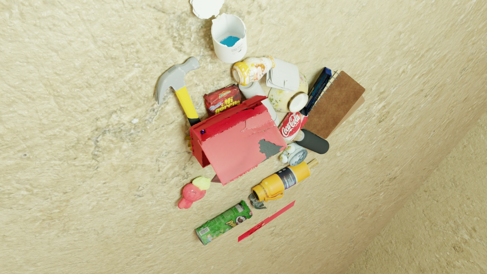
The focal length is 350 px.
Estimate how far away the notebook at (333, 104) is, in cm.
120.8
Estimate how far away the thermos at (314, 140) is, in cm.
128.4
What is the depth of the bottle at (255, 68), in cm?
89.8
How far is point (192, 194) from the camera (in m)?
1.11
